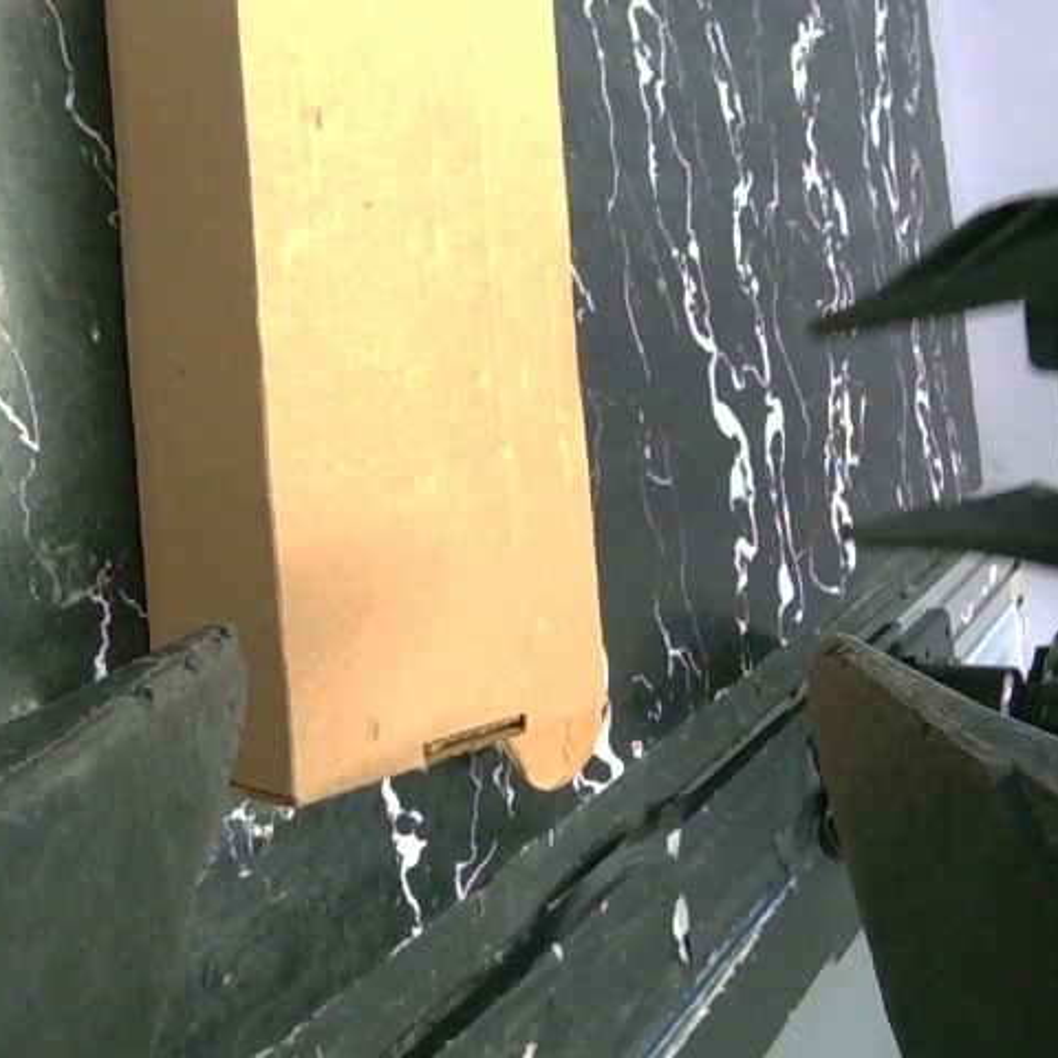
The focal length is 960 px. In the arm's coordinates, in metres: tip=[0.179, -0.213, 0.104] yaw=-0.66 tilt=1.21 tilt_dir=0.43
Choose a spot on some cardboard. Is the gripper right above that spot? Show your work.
Cardboard: pixel (344, 192)
Spot straight below the gripper: (353, 648)
Gap right in the image ≈ -0.006 m
Gap up in the image ≈ 0.084 m
Image right, in the arm's axes = (cos(yaw), sin(yaw)) = (cos(-0.66), sin(-0.66)) = (0.790, -0.613)
Image up, in the arm's axes = (-sin(yaw), cos(yaw)) = (0.613, 0.790)
Move = gap right × image right + gap up × image up = -0.006 × (0.790, -0.613) + 0.084 × (0.613, 0.790) = (0.047, 0.070) m
Goal = tip + move = (0.179, -0.213) + (0.047, 0.070) = (0.226, -0.143) m
Distance to move = √(0.047² + 0.070²) = 0.084 m
Lined up (within 0.02 m)? 0.084 ≥ 0.02, so no
